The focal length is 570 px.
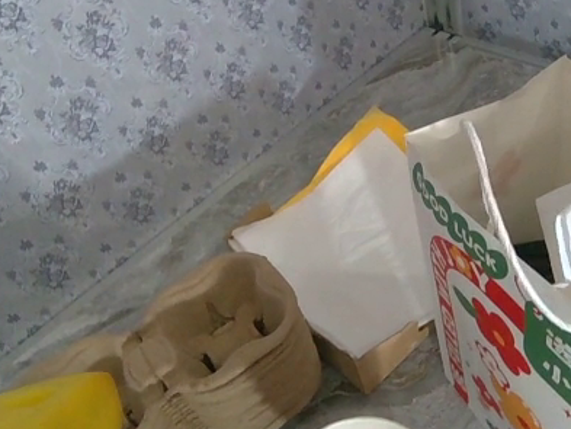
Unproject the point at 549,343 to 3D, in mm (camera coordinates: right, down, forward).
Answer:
(114, 56, 236)

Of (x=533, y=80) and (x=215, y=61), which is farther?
(x=215, y=61)

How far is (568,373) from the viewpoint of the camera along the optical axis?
23.3 cm

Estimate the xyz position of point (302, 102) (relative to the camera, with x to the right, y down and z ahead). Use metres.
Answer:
(0.025, -0.155, 0.789)

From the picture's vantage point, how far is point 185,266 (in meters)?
0.654

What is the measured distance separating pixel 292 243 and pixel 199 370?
18.1 centimetres

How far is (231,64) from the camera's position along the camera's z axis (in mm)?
690

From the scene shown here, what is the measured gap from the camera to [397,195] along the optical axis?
557 mm

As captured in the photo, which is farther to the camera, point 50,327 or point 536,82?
point 50,327

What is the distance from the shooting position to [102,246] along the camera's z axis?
0.687m

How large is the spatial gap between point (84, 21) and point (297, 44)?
10.78 inches

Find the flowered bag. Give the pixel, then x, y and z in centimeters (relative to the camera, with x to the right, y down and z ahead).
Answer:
[528, 346], at (11.5, 6.3, 26.0)

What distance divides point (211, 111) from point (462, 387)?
0.434 m

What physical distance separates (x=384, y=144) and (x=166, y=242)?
0.281 metres

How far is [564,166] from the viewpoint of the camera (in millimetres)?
348

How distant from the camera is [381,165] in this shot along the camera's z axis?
580 millimetres

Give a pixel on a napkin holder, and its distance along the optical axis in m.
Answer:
(340, 246), 0.550 m

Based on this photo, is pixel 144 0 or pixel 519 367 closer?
pixel 519 367

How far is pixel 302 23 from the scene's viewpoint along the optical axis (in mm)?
731
